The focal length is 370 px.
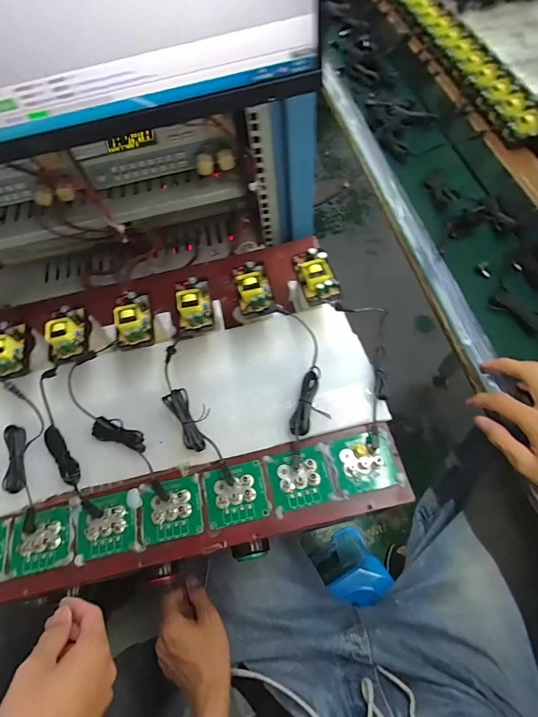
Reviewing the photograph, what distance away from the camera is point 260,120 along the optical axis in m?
0.457

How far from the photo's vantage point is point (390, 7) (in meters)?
0.786

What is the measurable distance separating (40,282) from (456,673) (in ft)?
2.765

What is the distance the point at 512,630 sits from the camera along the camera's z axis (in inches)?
18.19

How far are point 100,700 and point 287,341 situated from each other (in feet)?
1.262

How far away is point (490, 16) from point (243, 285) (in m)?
0.991

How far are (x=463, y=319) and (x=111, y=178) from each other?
522mm

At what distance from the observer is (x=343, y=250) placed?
1.546 metres

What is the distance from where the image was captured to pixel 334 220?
1.583 meters

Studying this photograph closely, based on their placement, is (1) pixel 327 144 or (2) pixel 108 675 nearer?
(2) pixel 108 675

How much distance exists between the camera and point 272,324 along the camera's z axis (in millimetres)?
482

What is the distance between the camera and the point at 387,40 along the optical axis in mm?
789

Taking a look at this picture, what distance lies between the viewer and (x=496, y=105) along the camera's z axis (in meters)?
0.588

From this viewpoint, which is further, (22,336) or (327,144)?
(327,144)

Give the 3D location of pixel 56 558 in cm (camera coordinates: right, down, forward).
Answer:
(-22.9, 21.7, 40.1)

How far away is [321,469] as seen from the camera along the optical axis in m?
0.418

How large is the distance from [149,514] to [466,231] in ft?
1.946

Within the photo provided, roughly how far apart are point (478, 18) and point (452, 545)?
1.122 meters

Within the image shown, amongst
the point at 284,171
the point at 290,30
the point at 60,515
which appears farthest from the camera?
the point at 284,171

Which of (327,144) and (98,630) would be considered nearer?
(98,630)

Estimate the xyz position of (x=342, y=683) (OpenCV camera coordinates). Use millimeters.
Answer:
(90, 399, 456)

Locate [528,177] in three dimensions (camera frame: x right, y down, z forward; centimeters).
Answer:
(38.5, -26.7, 54.8)

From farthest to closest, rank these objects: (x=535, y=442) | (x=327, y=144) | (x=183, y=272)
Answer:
(x=327, y=144) > (x=183, y=272) > (x=535, y=442)
